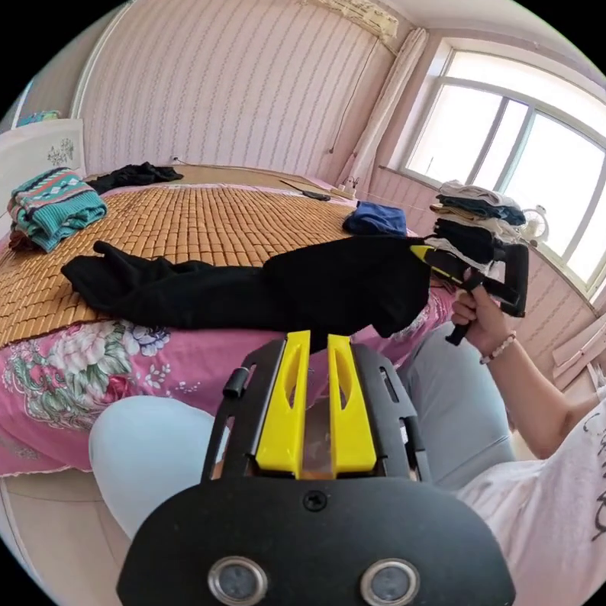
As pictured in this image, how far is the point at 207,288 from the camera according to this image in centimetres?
31.8

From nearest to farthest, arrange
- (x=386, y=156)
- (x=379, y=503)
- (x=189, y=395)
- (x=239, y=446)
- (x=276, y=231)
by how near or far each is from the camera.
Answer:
1. (x=379, y=503)
2. (x=239, y=446)
3. (x=189, y=395)
4. (x=276, y=231)
5. (x=386, y=156)

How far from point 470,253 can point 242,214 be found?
2.871 feet

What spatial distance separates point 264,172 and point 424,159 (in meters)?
1.83

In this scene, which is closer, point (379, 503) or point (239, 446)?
point (379, 503)

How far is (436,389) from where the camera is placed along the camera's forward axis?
37.6 cm

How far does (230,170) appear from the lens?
66.88 inches

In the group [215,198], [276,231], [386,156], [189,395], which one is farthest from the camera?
[386,156]

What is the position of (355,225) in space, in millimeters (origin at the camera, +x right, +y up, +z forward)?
(215, 332, 868)

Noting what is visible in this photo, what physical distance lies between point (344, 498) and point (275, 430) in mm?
34

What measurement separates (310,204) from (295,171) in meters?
1.62

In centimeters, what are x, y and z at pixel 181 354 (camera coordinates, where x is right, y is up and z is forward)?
(-17.8, -6.9, 27.9)

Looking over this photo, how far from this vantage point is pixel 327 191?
174.8 centimetres

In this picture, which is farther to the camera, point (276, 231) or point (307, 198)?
point (307, 198)

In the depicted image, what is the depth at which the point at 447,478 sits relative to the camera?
25.6cm

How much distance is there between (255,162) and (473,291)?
100.48 inches

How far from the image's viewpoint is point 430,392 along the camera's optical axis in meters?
0.38

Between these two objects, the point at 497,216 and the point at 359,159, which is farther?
the point at 359,159

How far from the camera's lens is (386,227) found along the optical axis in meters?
0.86

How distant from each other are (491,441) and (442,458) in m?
0.11

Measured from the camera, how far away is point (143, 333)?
0.896ft

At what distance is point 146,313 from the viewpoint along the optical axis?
0.910ft

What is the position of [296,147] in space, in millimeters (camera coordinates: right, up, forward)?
(-111, 1815, 2178)
